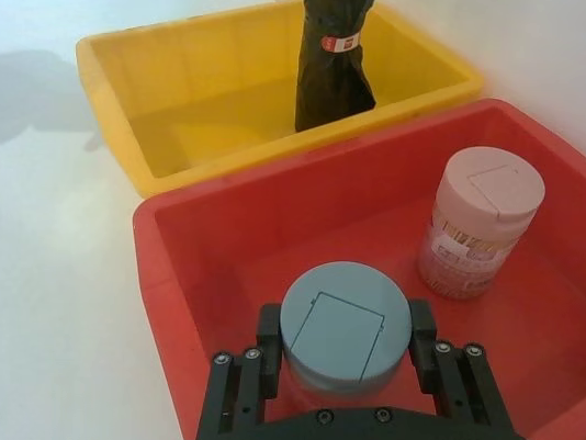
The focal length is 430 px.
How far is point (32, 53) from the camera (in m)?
0.41
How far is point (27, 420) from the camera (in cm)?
20.9
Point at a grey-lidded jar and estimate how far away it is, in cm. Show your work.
Position in the image: (333, 358)
Opposite edges: (282, 335), (411, 317)
Apparent size = √((411 - 282)² + (335 - 317)²) = 130 px
Physical size ≈ 5.0 cm
Distance = focal length · physical size / apparent size = 430 · 5.0 / 130 = 16.5 cm
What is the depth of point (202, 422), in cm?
12.9
